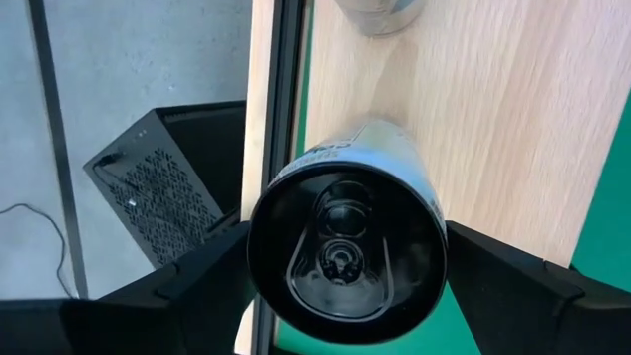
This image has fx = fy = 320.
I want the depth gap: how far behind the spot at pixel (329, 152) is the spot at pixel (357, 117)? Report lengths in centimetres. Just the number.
12.6
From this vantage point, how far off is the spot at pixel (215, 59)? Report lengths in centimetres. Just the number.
115.4
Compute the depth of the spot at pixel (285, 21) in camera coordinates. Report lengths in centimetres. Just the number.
23.9
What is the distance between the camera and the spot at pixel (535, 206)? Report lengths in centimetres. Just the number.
19.8
